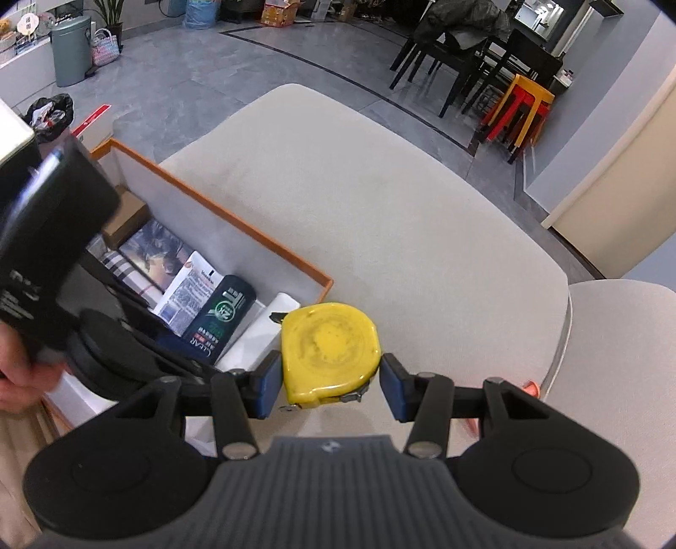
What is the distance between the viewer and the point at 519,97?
141.2cm

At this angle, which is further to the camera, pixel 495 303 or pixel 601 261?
pixel 601 261

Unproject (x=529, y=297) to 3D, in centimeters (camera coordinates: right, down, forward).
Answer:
(24.0, 1.8, 34.5)

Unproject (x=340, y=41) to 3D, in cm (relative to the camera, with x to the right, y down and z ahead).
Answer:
(2.3, -217.3, 222.2)

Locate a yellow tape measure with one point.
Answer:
[330,355]

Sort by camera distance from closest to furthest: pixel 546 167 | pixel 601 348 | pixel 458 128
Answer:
1. pixel 601 348
2. pixel 546 167
3. pixel 458 128

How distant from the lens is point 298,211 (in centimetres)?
33.5

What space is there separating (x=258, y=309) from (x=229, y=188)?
0.141 m

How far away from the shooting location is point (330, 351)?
0.119 meters

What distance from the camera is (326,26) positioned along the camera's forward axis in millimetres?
2502

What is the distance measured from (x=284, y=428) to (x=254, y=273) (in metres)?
0.152

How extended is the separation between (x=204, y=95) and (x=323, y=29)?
6.631ft

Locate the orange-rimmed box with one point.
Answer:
(237, 220)

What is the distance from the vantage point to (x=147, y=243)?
31.0cm

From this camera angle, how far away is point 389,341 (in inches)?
12.39

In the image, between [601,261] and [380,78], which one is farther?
[380,78]

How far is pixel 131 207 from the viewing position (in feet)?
0.989

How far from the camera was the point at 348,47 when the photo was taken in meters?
2.169

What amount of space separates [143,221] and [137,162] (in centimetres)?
7.8
